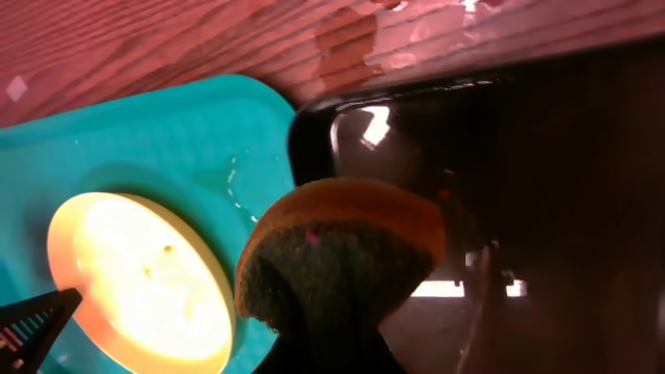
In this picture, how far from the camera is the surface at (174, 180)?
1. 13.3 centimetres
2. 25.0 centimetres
2. 25.0 centimetres
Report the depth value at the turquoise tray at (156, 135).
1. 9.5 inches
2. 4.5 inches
1. 9.5 inches
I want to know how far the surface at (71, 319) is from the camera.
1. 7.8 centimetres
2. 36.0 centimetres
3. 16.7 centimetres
2. 36.0 centimetres
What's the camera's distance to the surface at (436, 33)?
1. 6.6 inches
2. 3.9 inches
1. 6.6 inches
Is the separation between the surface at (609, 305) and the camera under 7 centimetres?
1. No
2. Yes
1. No
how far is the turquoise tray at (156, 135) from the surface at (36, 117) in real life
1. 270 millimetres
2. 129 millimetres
2. 129 millimetres
